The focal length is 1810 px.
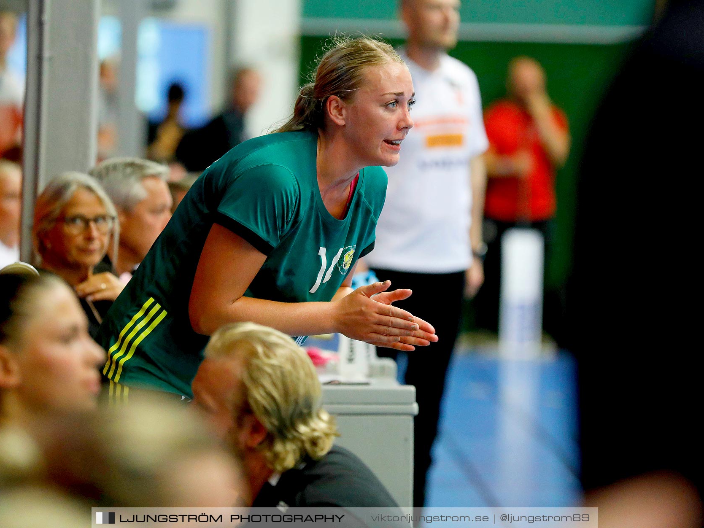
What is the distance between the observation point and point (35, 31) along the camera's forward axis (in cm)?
688

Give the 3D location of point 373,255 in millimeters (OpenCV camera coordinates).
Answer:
(91, -36, 7825)

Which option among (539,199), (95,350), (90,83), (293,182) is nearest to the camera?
(95,350)

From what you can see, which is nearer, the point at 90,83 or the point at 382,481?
the point at 382,481

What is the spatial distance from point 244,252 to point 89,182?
2.12 m

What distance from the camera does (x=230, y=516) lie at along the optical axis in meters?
2.81

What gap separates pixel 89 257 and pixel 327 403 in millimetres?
1113

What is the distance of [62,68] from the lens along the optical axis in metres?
6.97

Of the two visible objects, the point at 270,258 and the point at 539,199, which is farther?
the point at 539,199

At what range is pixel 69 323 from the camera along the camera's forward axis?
136 inches

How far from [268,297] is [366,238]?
1.62 ft

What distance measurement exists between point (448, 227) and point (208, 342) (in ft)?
12.3

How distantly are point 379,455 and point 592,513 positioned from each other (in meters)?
3.92

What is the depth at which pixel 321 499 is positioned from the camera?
3.74m

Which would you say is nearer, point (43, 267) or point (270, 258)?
point (270, 258)

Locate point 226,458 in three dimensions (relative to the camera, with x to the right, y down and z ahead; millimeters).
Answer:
(-162, 250, 2326)

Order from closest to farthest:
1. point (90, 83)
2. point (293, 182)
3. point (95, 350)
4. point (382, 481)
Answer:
1. point (95, 350)
2. point (293, 182)
3. point (382, 481)
4. point (90, 83)

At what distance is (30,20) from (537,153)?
1036cm

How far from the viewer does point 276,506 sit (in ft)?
12.4

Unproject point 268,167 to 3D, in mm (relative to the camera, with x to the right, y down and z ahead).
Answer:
(-192, -222, 4159)

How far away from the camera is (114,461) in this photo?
6.18 feet

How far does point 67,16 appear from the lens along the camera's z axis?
6910 millimetres

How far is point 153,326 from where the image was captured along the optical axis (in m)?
4.43
